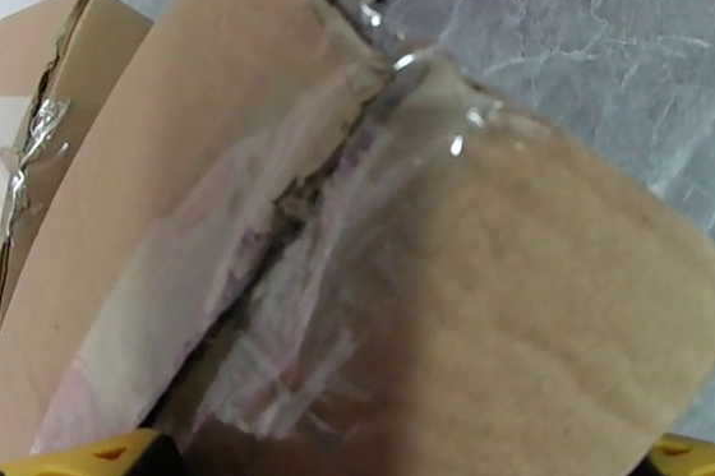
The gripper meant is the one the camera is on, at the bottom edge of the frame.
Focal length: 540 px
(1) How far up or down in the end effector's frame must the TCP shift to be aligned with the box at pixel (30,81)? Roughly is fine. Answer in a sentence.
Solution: The gripper's vertical error to the box at pixel (30,81), expressed in its own frame, is 5 cm up.
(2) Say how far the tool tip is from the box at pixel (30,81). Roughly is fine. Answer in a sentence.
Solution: Measured from the fingertips, the box at pixel (30,81) is 18 cm away.
